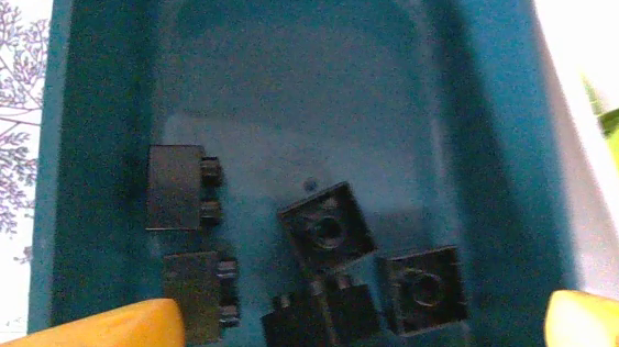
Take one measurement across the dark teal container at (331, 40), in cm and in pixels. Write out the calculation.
Physical size ≈ 16.4 cm
Edge pixels: (41, 158), (557, 160)
Size in pixels = √((557 - 41)² + (160 - 158)²) = 516 px
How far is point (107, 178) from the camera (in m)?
0.15
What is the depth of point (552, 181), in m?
0.15
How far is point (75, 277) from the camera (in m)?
0.12
